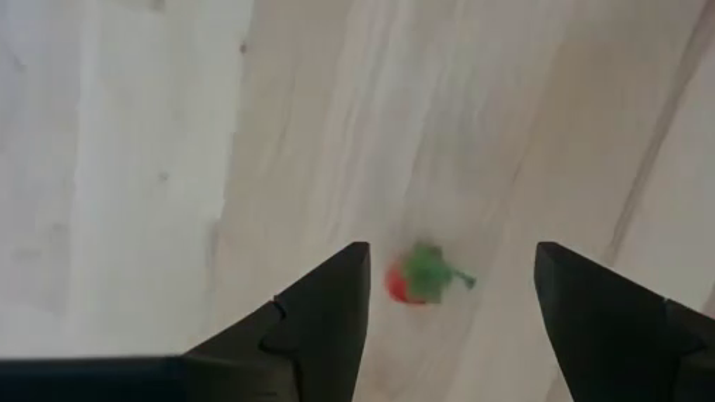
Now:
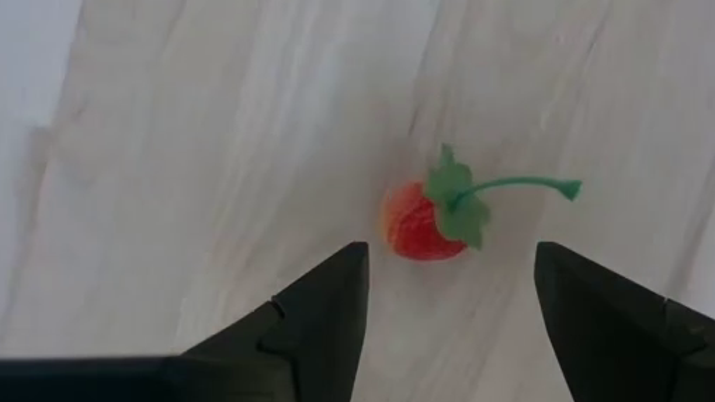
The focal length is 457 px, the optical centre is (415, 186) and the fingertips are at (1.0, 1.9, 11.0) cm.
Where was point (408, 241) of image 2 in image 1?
[402, 292]
